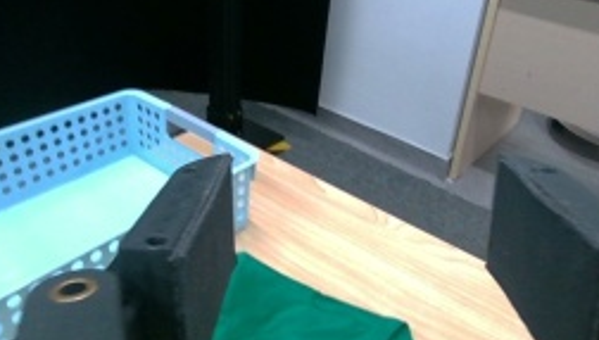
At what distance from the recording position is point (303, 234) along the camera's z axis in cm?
52.3

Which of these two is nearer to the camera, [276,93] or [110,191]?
[110,191]

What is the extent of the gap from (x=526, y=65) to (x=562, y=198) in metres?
1.421

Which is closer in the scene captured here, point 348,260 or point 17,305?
point 17,305

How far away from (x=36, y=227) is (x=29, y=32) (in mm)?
914

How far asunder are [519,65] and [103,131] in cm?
115.3

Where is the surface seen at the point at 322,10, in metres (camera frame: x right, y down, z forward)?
(0.071, -0.491, 1.579)

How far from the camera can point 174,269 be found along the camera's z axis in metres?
0.070

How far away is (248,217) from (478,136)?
1.284 metres

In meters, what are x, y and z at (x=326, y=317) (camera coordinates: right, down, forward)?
(0.023, 0.122, 0.431)

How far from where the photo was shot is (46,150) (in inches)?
21.24

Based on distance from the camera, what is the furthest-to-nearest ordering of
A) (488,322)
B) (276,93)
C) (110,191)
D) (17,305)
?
1. (276,93)
2. (110,191)
3. (488,322)
4. (17,305)

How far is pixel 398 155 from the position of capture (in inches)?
67.08

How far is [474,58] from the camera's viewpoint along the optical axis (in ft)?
4.658

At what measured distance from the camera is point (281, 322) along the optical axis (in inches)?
16.82

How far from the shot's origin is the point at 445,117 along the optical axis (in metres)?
1.562

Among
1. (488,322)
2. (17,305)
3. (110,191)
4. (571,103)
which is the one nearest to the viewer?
(17,305)

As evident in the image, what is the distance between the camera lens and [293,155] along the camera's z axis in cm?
169.0

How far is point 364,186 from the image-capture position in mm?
1564

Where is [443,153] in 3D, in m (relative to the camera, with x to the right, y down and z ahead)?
(0.457, -0.053, 1.622)

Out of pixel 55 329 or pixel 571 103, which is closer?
pixel 55 329

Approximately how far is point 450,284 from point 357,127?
1326mm

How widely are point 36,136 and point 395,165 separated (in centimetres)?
128.4
